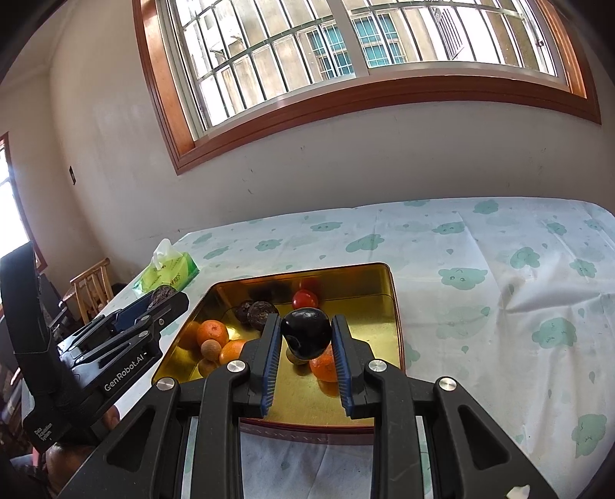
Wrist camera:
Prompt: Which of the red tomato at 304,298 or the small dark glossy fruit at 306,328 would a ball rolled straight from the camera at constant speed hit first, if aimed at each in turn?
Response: The small dark glossy fruit

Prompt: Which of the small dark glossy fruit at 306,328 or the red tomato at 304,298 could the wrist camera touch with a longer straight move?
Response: The red tomato

